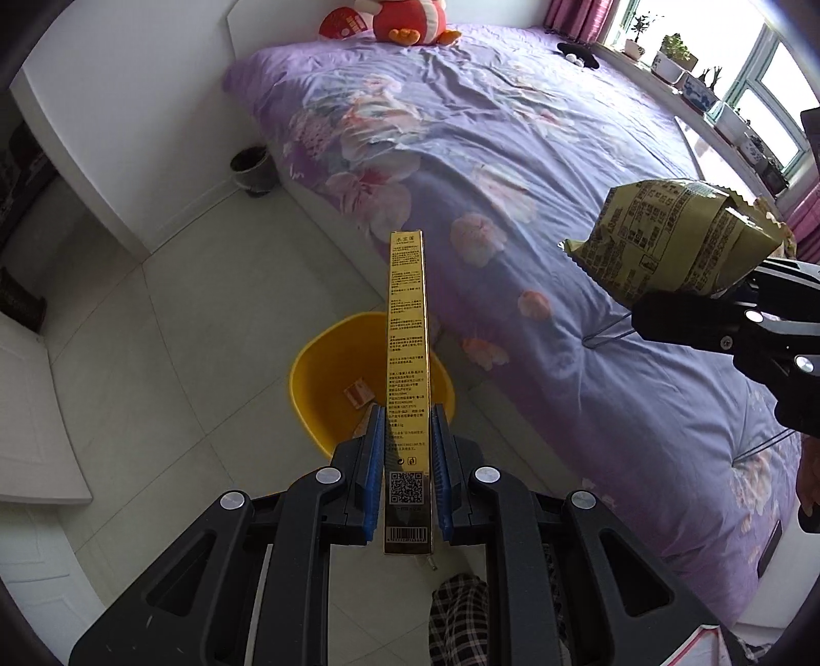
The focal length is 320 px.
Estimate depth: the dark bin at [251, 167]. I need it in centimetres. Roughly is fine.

Approx. 95 cm

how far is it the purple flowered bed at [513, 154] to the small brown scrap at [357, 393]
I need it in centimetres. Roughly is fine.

Approx. 57 cm

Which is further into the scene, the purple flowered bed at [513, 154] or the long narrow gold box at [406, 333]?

The purple flowered bed

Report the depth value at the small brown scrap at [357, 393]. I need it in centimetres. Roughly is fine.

Approx. 65 cm

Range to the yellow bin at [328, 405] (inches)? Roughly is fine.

Approx. 24 in

